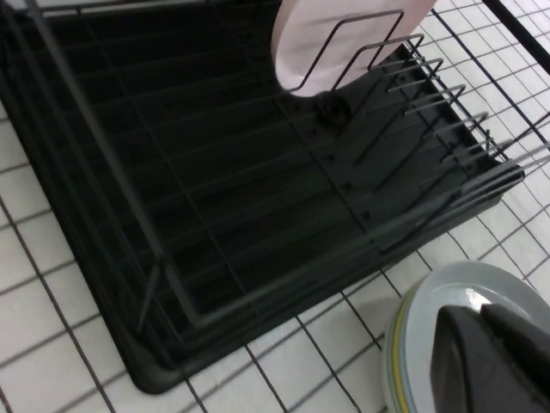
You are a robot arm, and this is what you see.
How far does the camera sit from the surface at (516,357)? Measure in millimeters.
90 millimeters from the camera.
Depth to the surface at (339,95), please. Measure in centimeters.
Around 49.1 centimeters.
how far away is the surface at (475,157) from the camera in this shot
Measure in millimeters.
Estimated at 519 millimeters.
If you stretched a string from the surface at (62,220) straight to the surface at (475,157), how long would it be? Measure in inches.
It's about 15.3 inches.
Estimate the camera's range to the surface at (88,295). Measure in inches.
It's 12.9 inches away.
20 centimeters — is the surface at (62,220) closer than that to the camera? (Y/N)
N
